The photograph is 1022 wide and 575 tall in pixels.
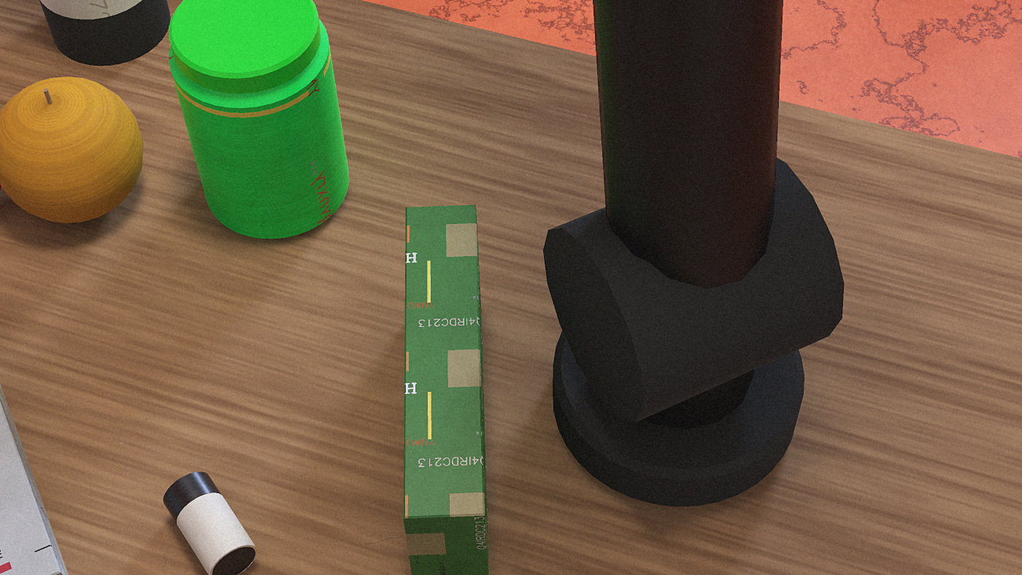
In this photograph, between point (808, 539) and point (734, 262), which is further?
point (808, 539)

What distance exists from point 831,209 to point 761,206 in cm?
24.0

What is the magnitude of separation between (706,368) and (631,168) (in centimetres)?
10.7

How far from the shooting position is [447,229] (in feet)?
2.484

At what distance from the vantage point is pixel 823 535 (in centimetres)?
75.2

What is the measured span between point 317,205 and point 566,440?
0.203 meters

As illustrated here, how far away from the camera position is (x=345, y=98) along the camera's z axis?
93.5 centimetres

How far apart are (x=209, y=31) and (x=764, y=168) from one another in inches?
12.25

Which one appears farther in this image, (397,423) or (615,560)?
(397,423)

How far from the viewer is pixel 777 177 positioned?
27.18 inches

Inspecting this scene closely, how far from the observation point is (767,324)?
68.0 centimetres

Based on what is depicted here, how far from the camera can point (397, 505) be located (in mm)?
765

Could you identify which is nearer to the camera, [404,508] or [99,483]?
[404,508]

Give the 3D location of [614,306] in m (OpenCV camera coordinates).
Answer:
(0.045, 0.008, 0.660)

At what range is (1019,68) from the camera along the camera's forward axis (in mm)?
1863

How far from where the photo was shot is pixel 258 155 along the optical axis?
0.805 m

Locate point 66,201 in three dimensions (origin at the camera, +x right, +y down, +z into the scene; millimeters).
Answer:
(-245, -48, 833)
